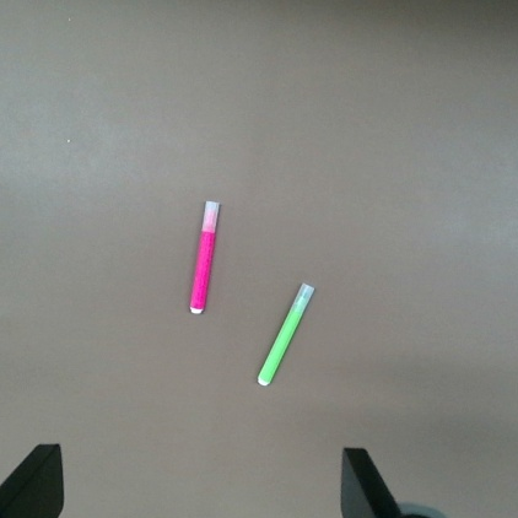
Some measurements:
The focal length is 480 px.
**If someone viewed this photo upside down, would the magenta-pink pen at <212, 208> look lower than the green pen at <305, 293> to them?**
Yes

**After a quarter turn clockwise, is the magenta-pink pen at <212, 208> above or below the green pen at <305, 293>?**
Above

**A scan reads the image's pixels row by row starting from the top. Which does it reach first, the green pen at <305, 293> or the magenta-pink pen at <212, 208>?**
The magenta-pink pen

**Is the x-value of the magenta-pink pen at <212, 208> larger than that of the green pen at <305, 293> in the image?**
No

